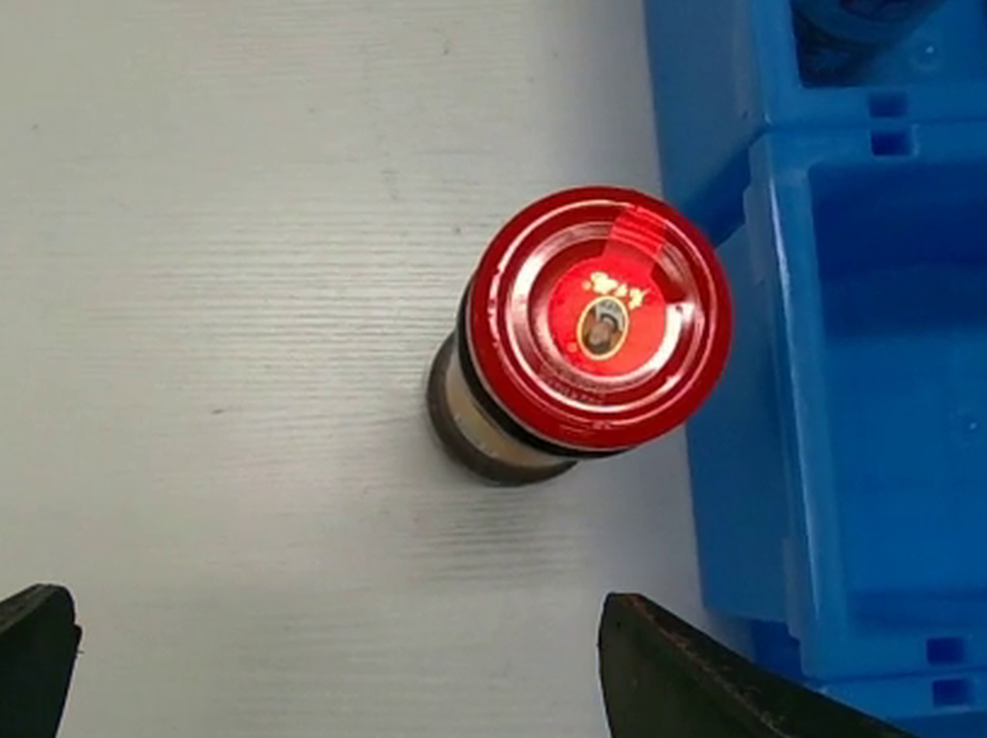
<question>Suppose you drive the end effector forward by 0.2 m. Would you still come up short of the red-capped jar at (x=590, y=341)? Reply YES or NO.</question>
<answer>NO</answer>
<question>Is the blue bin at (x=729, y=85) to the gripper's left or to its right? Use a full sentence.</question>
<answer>To bring the tool in line with the blue bin at (x=729, y=85), nudge it right.</answer>
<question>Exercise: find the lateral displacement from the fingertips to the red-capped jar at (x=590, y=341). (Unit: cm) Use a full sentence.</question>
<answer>The left/right displacement of the red-capped jar at (x=590, y=341) relative to the tool tip is 6.0 cm right.</answer>
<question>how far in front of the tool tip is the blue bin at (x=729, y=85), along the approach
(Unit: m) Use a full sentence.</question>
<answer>The along-axis distance from the fingertips to the blue bin at (x=729, y=85) works out to 0.201 m.</answer>
